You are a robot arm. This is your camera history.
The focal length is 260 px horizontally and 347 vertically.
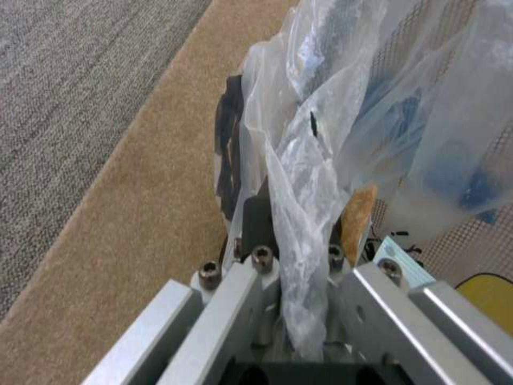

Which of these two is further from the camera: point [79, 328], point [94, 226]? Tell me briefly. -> It's point [94, 226].
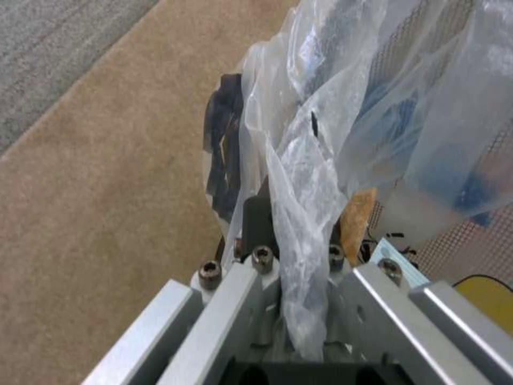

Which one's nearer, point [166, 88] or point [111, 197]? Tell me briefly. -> Point [111, 197].
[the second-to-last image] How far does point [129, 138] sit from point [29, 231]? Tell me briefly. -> I'd say 14.1 cm.
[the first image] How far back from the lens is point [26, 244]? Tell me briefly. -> That's 28.8 cm.
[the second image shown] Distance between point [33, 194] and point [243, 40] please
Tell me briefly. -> Roughly 44.5 cm.
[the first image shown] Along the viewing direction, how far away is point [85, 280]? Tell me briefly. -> Point [85, 280] sits about 28.4 cm away.
